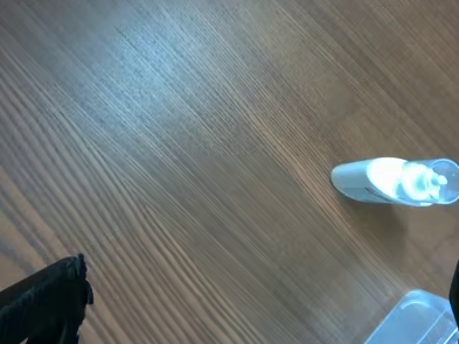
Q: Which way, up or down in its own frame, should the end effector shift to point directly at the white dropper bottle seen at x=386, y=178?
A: down
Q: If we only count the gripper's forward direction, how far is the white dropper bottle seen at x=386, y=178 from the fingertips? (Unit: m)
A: 0.171 m
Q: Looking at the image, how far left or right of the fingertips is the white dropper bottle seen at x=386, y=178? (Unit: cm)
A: right by 8.5 cm
